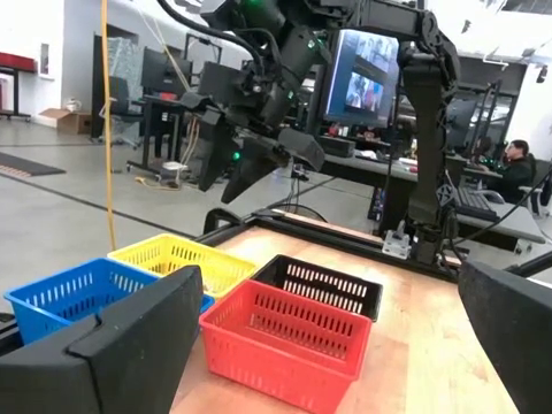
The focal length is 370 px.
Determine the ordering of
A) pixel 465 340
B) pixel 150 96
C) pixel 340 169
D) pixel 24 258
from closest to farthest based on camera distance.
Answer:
pixel 465 340
pixel 340 169
pixel 24 258
pixel 150 96

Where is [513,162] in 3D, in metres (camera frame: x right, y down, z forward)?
(2.372, -0.443, 3.586)

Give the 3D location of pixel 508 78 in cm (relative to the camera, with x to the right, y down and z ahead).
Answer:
(280.1, -154.3, 432.3)

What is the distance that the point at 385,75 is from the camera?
4.837ft

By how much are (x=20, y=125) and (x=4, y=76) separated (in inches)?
26.70

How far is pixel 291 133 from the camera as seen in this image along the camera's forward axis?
36.6 centimetres

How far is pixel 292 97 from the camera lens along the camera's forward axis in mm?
403

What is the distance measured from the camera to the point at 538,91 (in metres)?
4.221

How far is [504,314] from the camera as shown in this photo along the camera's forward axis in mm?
83

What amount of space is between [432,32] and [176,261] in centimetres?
48.8

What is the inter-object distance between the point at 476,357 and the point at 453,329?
2.47 inches

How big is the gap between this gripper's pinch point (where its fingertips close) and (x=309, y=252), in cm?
62.2

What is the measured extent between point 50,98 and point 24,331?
5782 millimetres

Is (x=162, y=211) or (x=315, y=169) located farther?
(x=162, y=211)

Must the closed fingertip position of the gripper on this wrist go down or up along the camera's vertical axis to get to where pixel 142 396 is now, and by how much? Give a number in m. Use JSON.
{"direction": "down", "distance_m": 0.018}

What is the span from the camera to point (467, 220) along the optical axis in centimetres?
99.8

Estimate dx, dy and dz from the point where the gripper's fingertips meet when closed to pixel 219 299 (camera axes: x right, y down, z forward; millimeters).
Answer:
(-73, 75, 276)

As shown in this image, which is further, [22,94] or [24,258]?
[22,94]

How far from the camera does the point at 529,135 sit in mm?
4364

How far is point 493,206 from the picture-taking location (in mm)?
1172

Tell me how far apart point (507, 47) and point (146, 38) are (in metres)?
4.336

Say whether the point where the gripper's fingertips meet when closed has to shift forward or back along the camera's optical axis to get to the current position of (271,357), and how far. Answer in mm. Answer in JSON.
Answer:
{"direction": "forward", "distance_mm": 206}

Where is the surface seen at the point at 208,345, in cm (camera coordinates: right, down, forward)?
(-6.1, 12.6, 33.9)

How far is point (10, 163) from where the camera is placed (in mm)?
3700

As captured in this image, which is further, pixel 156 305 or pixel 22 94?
pixel 22 94

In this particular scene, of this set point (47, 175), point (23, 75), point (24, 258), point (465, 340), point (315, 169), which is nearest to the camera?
point (315, 169)

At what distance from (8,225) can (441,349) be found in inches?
111.02
